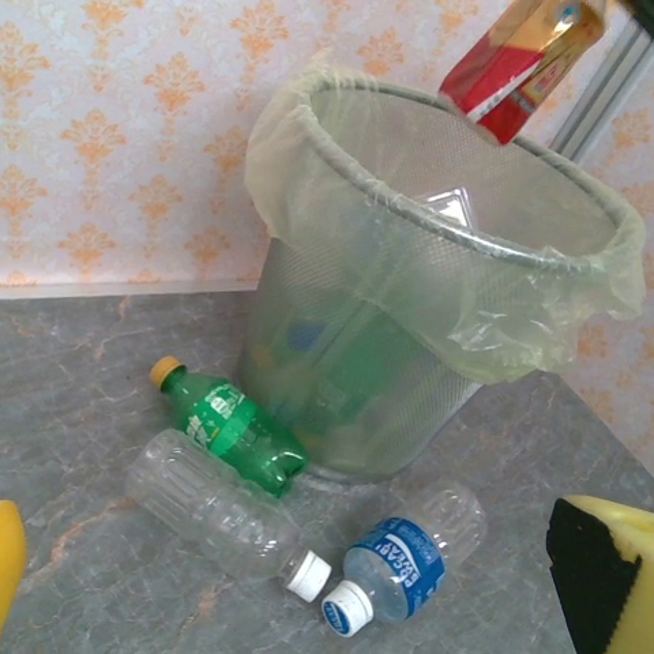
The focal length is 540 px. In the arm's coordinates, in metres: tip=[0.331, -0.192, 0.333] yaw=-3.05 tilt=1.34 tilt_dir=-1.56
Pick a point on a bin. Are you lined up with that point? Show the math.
Bin: at (390, 339)
Where the gripper would land if lowered straight down: below the picture
Gap right in the picture ≈ 0.115 m
Gap up in the picture ≈ 0.226 m
Picture right, in the arm's axes = (cos(yaw), sin(yaw)) = (cos(-3.05), sin(-3.05)) = (-0.996, -0.091)
Picture up, in the arm's axes = (-sin(yaw), cos(yaw)) = (0.091, -0.996)
Move = gap right · picture right + gap up · picture up = 0.115 · (-0.996, -0.091) + 0.226 · (0.091, -0.996) = (-0.094, -0.236) m
Target = tip + move = (0.331, -0.192) + (-0.094, -0.236) = (0.237, -0.428) m
Length of the move = √((-0.094)² + (-0.236)²) = 0.254 m
Lined up (within 0.02 m)? 0.254 ≥ 0.02, so no
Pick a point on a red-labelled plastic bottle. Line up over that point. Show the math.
Red-labelled plastic bottle: at (518, 57)
Where the gripper would land if lowered straight down: below the picture
Gap right in the picture ≈ 0.144 m
Gap up in the picture ≈ 0.329 m
Picture right, in the arm's axes = (cos(yaw), sin(yaw)) = (cos(-3.05), sin(-3.05)) = (-0.996, -0.091)
Picture up, in the arm's axes = (-sin(yaw), cos(yaw)) = (0.091, -0.996)
Move = gap right · picture right + gap up · picture up = 0.144 · (-0.996, -0.091) + 0.329 · (0.091, -0.996) = (-0.113, -0.341) m
Target = tip + move = (0.331, -0.192) + (-0.113, -0.341) = (0.218, -0.533) m
Length of the move = √((-0.113)² + (-0.341)²) = 0.359 m
Lined up before moving (within 0.02 m)? 0.359 ≥ 0.02, so no
